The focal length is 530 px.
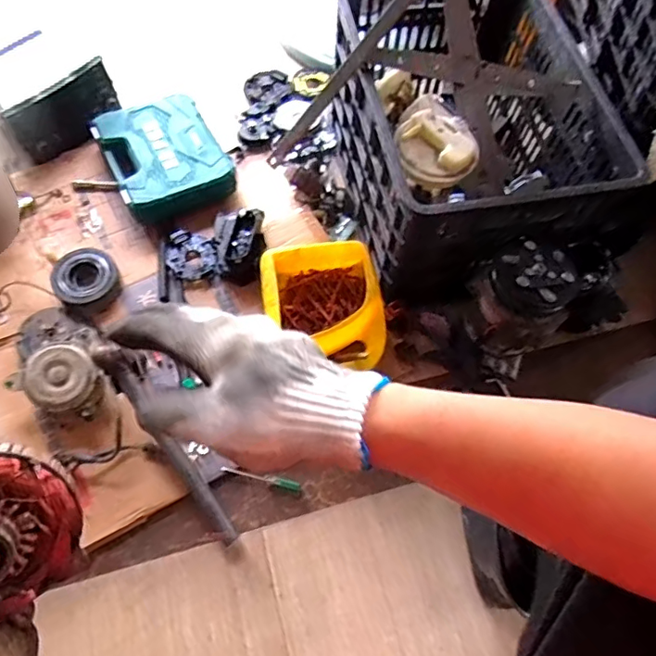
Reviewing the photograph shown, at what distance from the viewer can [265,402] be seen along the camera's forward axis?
262 millimetres

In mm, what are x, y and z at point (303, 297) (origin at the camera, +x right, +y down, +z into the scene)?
(-41, -50, 872)

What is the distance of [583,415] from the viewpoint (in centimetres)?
28.7

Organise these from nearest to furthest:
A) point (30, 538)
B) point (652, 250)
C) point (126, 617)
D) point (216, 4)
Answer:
1. point (30, 538)
2. point (126, 617)
3. point (652, 250)
4. point (216, 4)

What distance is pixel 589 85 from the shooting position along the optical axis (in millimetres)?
769

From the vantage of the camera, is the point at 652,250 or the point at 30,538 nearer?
the point at 30,538

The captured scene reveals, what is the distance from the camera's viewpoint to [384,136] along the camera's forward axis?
727 millimetres

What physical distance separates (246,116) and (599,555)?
0.976 metres

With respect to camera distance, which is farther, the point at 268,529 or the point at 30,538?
the point at 268,529

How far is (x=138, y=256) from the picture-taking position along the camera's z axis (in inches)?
36.92

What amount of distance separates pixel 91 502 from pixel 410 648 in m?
0.483

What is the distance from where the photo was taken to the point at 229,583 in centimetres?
72.2

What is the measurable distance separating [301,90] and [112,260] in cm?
53.5

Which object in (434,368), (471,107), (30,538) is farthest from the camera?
(434,368)

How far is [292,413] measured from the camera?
0.261 m

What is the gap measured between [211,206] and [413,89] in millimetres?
443

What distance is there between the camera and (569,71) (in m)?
0.804

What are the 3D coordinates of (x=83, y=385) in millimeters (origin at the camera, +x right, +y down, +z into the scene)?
(-350, 83, 758)

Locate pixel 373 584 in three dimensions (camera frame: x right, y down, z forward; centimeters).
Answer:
(6.4, 35.7, 73.7)

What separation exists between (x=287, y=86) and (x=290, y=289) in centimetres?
50.3

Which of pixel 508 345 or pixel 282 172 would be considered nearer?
pixel 508 345

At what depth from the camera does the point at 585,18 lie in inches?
36.81

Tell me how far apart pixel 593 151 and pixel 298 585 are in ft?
2.488
